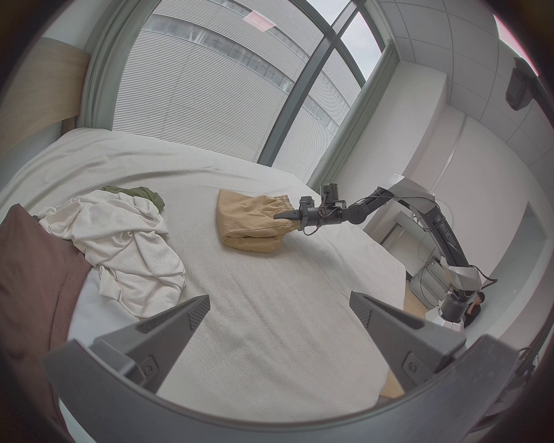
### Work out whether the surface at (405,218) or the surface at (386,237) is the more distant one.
the surface at (386,237)

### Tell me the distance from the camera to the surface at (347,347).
9.3 inches

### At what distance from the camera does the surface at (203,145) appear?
42.0 inches

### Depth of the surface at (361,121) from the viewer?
61.4 inches

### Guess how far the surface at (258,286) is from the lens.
11.4 inches

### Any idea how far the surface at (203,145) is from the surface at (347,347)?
55.9 inches

